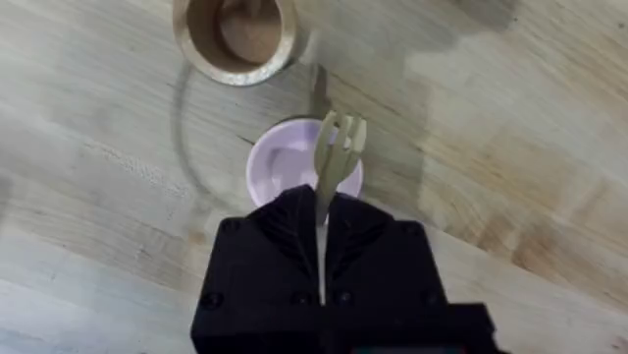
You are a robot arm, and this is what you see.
The depth of the surface at [586, 98] is 247 mm.
Going straight from the pink plate located at [285, 160] to the pale wooden fork located at [335, 161] covers 57 mm.
The pink plate located at [285, 160] lies at roughly 245 mm from the camera.
From the viewpoint of this photo, the pale wooden fork located at [335, 161] is 198 mm away.
The distance from the surface at [90, 329] to the surface at [565, 120] is 398 mm.
When the surface at [90, 329] and the surface at [607, 96] are compared by camera distance, the farther is the surface at [90, 329].
Along the camera's viewing axis, the surface at [565, 120] is 251 mm out.
Going straight from the surface at [67, 212] to the surface at [9, 289] covers 86 mm.
